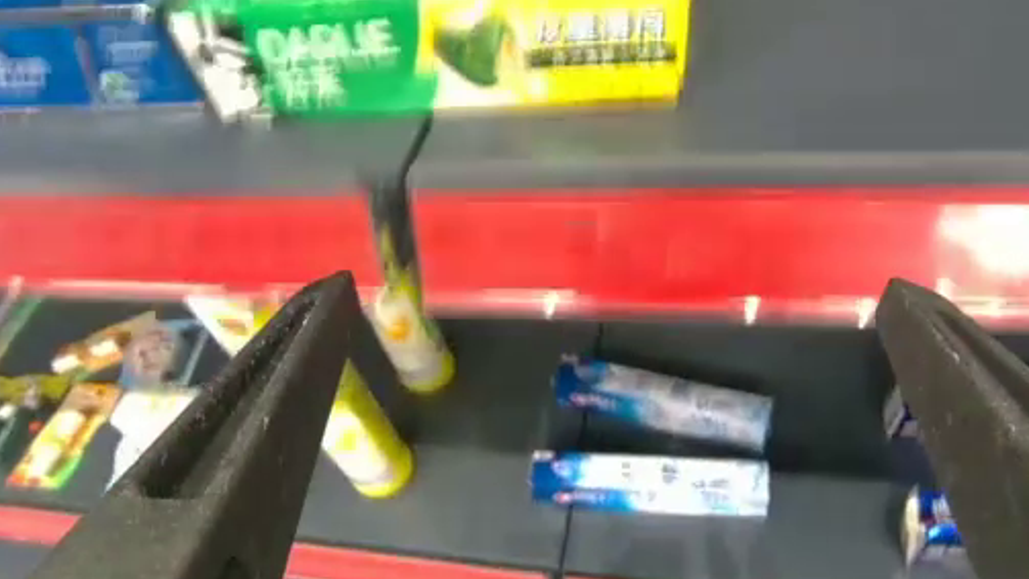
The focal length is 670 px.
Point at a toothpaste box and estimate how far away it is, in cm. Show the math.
Location: (643, 483)
Opposite edges: (530, 478), (767, 490)
Apparent size = √((767 - 530)² + (490 - 478)²) = 237 px
True size ≈ 21.0 cm
Distance = focal length · true size / apparent size = 670 · 21.0 / 237 = 59.4 cm
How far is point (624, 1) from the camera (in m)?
0.22
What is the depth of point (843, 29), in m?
0.26
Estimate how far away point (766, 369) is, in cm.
67.7
